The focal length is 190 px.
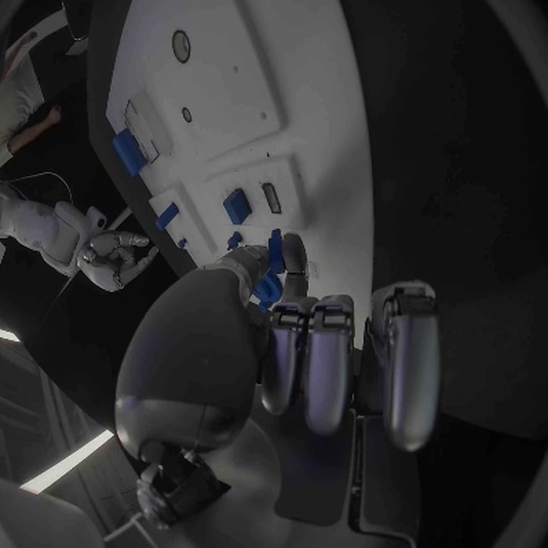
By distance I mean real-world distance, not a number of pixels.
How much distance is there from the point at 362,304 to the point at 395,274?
4.8 centimetres

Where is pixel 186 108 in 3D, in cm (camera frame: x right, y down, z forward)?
(-7.3, -11.7, 12.7)

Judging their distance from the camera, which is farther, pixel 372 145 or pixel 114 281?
pixel 114 281

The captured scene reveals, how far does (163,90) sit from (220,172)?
3.57 inches

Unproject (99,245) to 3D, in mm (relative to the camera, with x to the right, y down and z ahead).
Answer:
(-351, -49, 274)

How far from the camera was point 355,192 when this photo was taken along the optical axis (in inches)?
4.49

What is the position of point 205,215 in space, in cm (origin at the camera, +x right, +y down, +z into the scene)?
(-9.5, -6.6, 24.7)

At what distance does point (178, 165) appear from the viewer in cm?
20.5

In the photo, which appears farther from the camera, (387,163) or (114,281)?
(114,281)

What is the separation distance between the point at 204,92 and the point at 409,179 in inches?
5.82

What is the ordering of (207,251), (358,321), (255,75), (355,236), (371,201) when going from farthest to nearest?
(207,251) > (358,321) > (355,236) > (371,201) > (255,75)

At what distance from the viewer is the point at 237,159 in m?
0.151

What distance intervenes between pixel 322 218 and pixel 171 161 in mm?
202

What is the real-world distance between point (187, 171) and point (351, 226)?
19.2cm

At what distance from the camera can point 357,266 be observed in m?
0.153

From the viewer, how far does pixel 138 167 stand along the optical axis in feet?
0.729

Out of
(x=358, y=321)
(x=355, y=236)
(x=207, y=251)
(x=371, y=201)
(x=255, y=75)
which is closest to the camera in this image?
(x=255, y=75)

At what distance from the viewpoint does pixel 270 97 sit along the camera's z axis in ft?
0.307

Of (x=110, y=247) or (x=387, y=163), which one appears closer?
(x=387, y=163)

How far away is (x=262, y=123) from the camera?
0.108 metres

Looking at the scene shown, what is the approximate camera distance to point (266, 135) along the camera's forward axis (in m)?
0.122

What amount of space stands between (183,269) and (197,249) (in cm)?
27.4

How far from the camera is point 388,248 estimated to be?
12.9cm
